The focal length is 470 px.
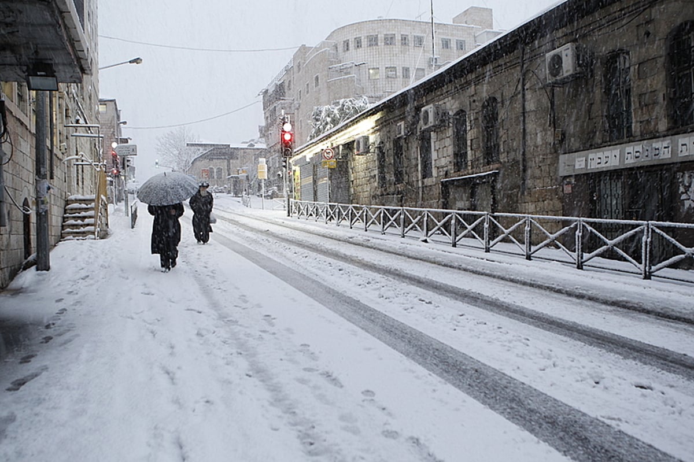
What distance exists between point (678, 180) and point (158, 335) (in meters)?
10.1

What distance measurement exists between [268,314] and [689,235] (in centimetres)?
847

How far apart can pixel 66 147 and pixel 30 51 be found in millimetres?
11387

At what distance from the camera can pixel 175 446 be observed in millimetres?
2604

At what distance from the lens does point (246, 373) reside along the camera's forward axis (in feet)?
12.0

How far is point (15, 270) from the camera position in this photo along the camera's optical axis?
25.5 feet

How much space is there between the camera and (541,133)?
1284cm

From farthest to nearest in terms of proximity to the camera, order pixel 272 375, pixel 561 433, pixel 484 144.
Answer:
pixel 484 144, pixel 272 375, pixel 561 433

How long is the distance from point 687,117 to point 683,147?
723 millimetres

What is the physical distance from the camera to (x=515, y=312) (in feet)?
18.4

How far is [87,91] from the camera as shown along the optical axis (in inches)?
994

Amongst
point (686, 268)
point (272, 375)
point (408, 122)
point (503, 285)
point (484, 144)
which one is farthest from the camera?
point (408, 122)

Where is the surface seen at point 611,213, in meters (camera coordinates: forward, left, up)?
(11.27, -6.33, 0.43)

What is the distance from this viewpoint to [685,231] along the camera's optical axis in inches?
363

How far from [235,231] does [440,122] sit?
8425mm

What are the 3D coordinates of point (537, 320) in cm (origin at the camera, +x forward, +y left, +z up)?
(526, -213, -100)

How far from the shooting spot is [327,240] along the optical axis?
1391 cm

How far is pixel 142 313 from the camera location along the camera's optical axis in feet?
18.0

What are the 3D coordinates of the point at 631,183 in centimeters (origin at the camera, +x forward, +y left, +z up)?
(1065, -643, 108)

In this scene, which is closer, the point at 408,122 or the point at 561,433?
the point at 561,433

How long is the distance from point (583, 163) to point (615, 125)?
3.56 ft

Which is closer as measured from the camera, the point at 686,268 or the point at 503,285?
the point at 503,285
